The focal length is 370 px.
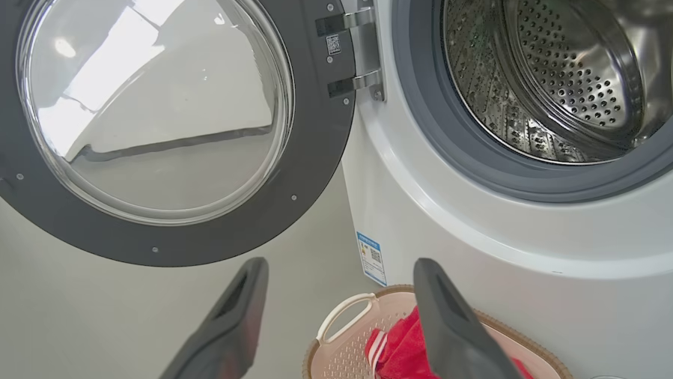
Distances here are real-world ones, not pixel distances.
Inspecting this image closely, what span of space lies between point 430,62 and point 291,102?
17.5 centimetres

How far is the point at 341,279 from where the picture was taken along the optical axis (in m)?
0.744

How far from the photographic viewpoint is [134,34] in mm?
358

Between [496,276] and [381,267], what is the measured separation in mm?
236

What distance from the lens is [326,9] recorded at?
42.4cm

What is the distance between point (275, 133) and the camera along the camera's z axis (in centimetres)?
44.9

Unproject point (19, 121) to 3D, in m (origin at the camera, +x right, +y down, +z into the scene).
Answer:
(-0.324, -0.070, 0.363)

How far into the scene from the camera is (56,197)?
1.313 ft

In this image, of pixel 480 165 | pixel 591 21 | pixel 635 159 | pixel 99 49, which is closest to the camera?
pixel 635 159

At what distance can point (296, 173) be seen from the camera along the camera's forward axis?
0.484 metres

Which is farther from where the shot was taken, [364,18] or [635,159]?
[364,18]

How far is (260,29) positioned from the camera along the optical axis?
1.316 ft

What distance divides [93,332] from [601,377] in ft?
2.847

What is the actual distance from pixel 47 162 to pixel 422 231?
45.5cm

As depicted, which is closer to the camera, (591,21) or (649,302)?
(649,302)

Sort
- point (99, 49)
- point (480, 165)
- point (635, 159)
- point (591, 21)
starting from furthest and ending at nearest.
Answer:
1. point (591, 21)
2. point (480, 165)
3. point (99, 49)
4. point (635, 159)

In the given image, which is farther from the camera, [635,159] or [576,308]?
[576,308]

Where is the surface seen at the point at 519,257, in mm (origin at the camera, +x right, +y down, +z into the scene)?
(206, 76, 409)

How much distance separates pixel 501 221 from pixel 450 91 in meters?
0.176

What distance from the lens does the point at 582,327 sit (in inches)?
14.57

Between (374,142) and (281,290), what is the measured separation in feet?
1.271

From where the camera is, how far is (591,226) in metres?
0.340

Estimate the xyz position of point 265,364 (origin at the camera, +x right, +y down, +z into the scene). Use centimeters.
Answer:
(-11.6, 28.8, 58.6)
